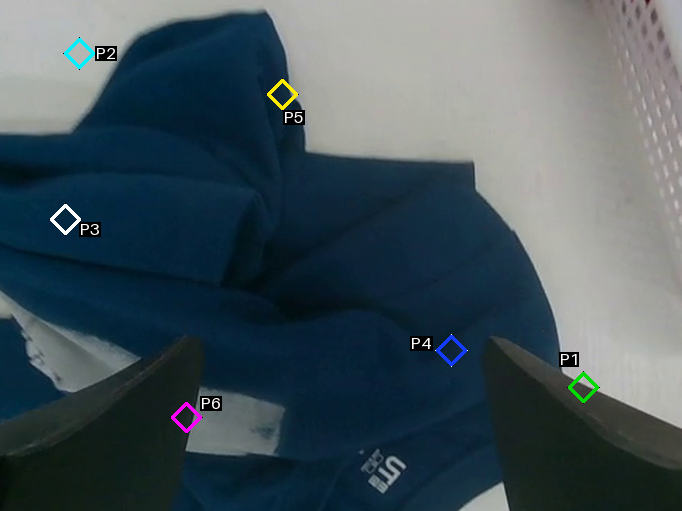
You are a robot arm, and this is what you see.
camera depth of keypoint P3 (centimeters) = 26
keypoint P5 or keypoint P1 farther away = keypoint P5
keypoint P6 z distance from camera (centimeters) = 14
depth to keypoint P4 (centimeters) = 31
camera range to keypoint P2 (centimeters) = 35
